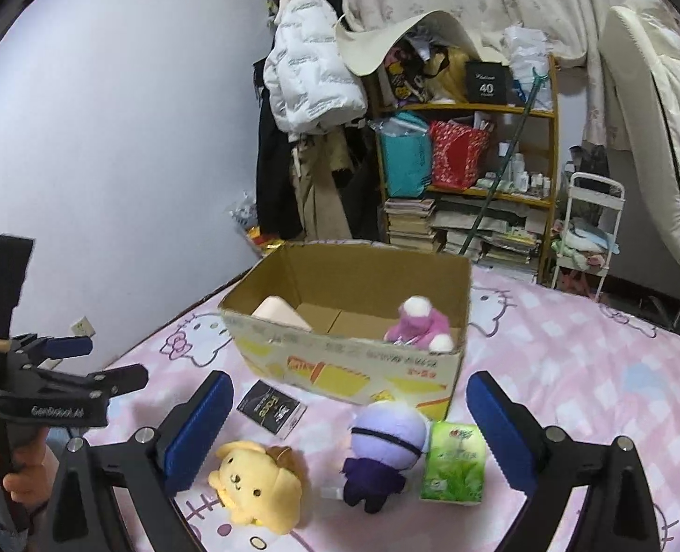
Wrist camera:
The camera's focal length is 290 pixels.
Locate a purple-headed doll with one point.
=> (384, 454)
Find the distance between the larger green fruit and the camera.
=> Not visible.
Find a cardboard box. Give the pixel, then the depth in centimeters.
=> (352, 370), 24.6cm
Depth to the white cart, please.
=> 67.9cm.
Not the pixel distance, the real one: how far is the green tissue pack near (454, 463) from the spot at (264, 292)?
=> 28.7cm.
